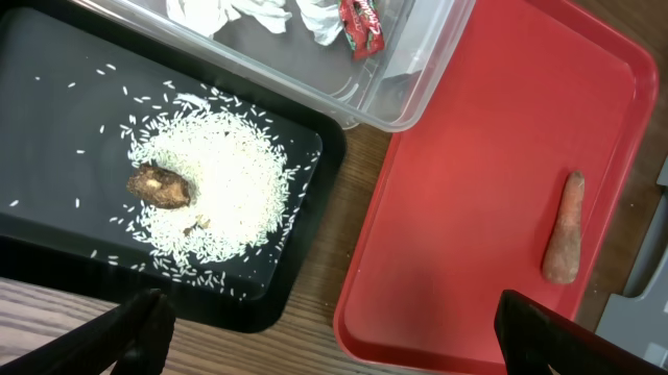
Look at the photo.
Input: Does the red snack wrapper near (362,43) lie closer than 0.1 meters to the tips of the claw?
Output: no
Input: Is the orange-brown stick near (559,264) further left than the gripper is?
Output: no
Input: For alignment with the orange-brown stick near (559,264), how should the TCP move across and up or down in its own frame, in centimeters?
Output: right by 24.8 centimeters; down by 16.5 centimeters
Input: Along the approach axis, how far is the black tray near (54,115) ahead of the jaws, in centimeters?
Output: ~17.5 centimeters
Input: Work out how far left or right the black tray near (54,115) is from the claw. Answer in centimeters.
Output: left by 20.7 centimeters
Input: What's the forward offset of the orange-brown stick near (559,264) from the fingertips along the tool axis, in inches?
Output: ~8.8 inches
